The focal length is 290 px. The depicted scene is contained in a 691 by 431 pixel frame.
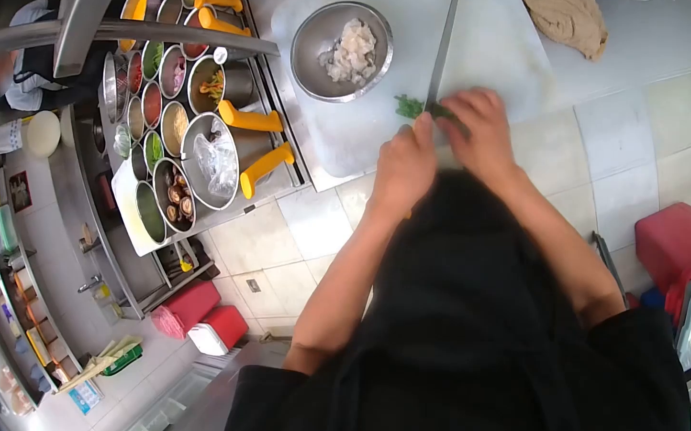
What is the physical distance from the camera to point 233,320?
6.923 ft

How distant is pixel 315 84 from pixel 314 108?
0.051 metres

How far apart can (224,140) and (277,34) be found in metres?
0.216

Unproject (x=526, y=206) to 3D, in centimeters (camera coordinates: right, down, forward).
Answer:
(22.5, -1.0, 31.8)

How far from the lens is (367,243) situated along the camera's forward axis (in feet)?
1.101

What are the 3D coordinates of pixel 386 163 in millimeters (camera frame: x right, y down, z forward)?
(47, -62, 342)

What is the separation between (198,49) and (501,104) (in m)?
0.547

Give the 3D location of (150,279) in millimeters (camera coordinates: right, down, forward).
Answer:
(-1368, 456, 1668)

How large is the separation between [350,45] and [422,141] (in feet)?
0.621

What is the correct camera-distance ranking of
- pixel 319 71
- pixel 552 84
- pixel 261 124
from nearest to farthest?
pixel 552 84 < pixel 319 71 < pixel 261 124

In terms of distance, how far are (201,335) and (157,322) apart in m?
0.390

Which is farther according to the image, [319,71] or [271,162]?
[271,162]

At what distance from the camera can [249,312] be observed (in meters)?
2.201

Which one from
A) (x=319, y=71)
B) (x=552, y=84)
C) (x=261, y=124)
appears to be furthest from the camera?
(x=261, y=124)

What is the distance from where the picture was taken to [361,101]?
441mm

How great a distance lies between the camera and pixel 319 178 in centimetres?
55.3

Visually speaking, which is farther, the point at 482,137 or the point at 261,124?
the point at 261,124

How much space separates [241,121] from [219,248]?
5.916ft

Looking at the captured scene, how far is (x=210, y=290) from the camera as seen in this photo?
82.93 inches

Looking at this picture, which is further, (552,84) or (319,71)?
(319,71)

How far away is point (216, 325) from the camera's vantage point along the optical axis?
2.085 m

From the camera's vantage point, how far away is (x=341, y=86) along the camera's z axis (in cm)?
42.4

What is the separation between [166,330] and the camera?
1.795 metres
